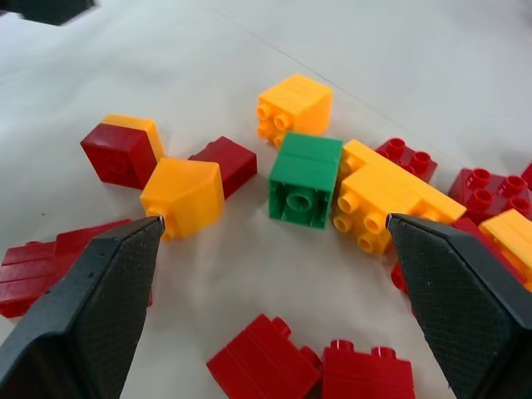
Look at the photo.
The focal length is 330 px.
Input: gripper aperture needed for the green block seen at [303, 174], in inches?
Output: 1.2
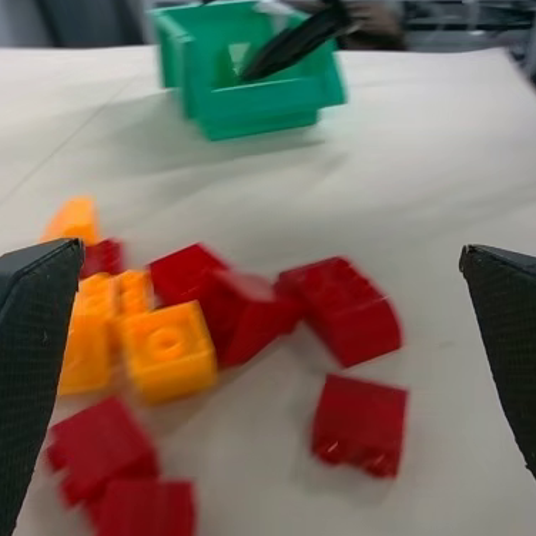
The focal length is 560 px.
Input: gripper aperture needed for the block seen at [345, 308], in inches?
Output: 1.2
